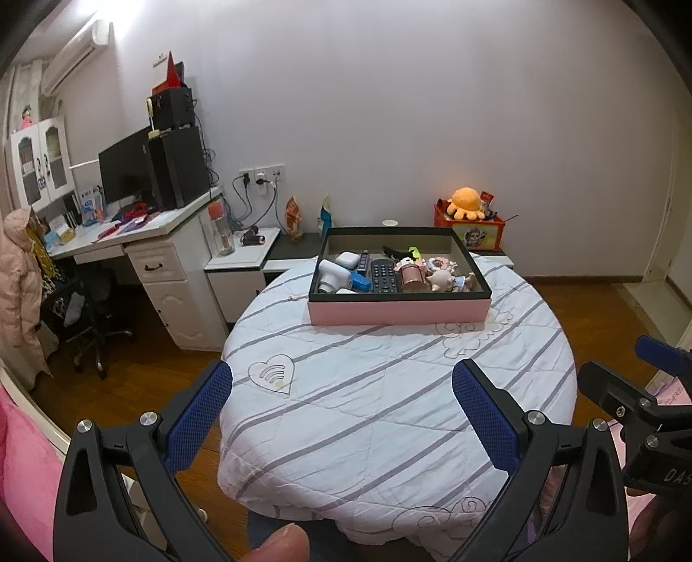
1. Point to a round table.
[389, 411]
